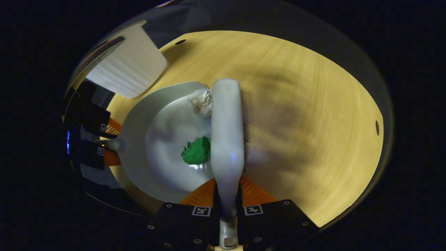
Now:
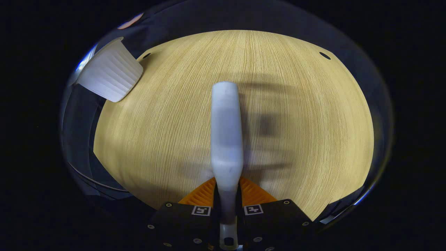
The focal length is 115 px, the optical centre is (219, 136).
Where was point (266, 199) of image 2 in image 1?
on the gripper
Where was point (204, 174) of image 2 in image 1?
hidden
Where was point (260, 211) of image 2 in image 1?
on the gripper
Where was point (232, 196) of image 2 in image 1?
on the gripper
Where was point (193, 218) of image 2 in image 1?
on the gripper
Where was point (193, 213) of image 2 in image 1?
on the gripper
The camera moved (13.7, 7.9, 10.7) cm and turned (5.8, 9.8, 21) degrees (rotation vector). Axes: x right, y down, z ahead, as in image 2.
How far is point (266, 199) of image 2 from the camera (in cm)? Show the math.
In image 1: it moves with the camera, so can't triangulate
Depth ~ 8.6 cm
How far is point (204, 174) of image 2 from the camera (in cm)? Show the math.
In image 1: hidden, so can't triangulate
Depth ~ 15.2 cm
